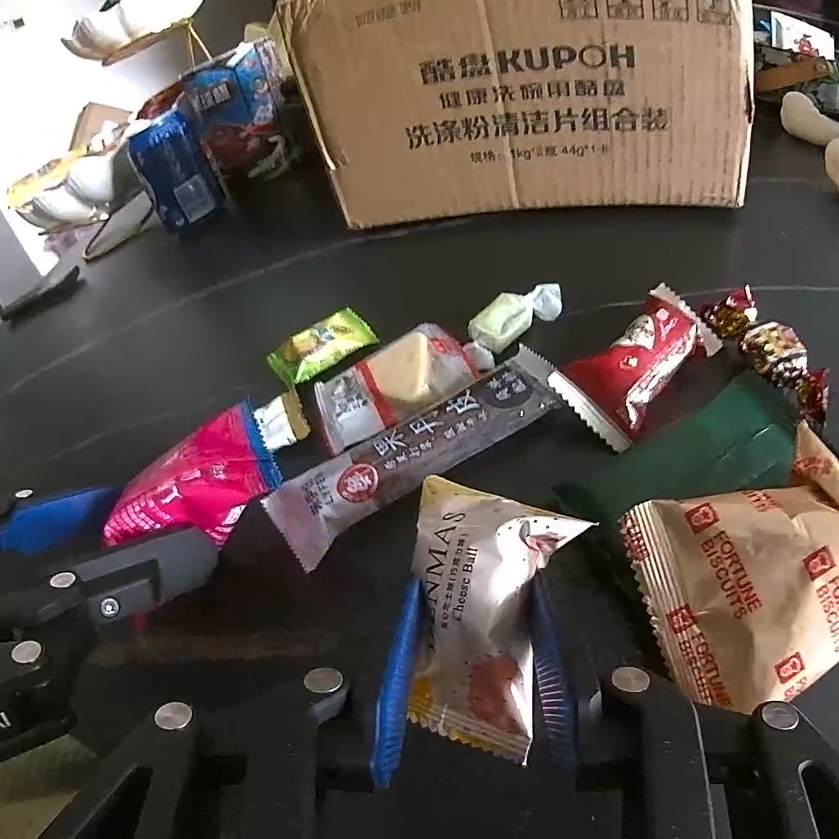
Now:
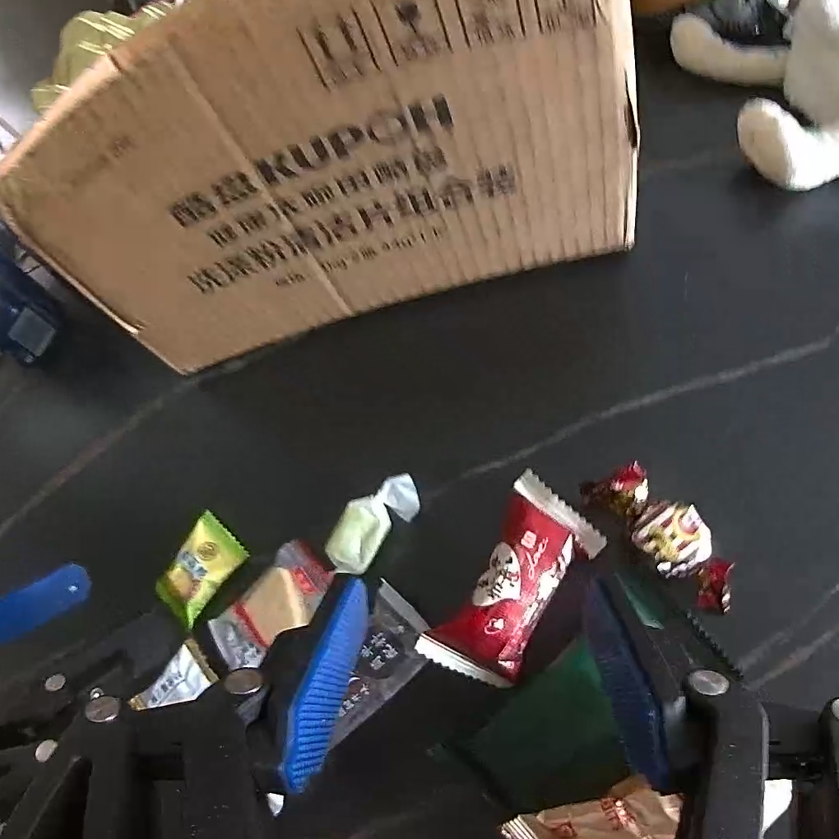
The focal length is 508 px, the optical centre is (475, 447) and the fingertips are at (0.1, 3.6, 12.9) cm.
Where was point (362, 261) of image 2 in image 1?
[543, 156]
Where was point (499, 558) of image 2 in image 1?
[636, 322]
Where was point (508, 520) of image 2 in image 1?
[644, 306]
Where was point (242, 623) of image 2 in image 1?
[359, 376]
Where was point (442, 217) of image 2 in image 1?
[611, 137]
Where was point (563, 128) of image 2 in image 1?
[704, 93]
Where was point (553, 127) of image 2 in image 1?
[697, 90]
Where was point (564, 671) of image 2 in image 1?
[682, 427]
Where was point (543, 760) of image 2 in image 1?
[663, 483]
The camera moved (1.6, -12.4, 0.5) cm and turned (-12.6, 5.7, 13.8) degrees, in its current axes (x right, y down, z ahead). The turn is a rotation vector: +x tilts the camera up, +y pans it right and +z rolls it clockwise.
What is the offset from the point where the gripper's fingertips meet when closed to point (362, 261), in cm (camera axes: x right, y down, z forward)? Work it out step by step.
Match in image 1: (543, 156)
Lens distortion: too large to triangulate
Depth by eye: about 18.7 cm
Right of the camera: about -4.4 cm
Down from the camera: about -7.3 cm
Offset = (right, down, depth) - fingertips = (-4.4, -7.3, 18.7) - (0.1, 3.6, 12.9) = (-4.5, -10.9, 5.8) cm
Would the fingertips close on that exact spot? no
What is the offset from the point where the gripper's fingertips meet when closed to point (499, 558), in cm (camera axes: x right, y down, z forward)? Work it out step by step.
Match in image 1: (636, 322)
Lens distortion: small
With the camera's turn undone = (636, 322) rotated by (12.6, -5.7, -13.8) degrees = (544, 168)
Parallax in y = 168 - 558 = -390 px
Pixels from centre = 168 - 447 = -279 px
Depth = (focal length * move down - pixels from centre * move ahead) / parallax = (508 * (-12.4) - (-279) * 0.5) / (-390) = (-6299.2 - (-139.5)) / (-390) = -6159.7 / (-390) = 15.8 cm
Right of the camera = (x - centre x) * depth / focal length = (499 - 475) * 15.8 / 508 = 0.7 cm
Down from the camera = (y - centre y) * depth / focal length = (558 - 447) * 15.8 / 508 = 3.5 cm
Offset = (right, down, depth) - fingertips = (0.7, 3.5, 15.8) - (0.1, 3.6, 12.9) = (0.6, -0.1, 2.9) cm
Would the fingertips close on that exact spot? no
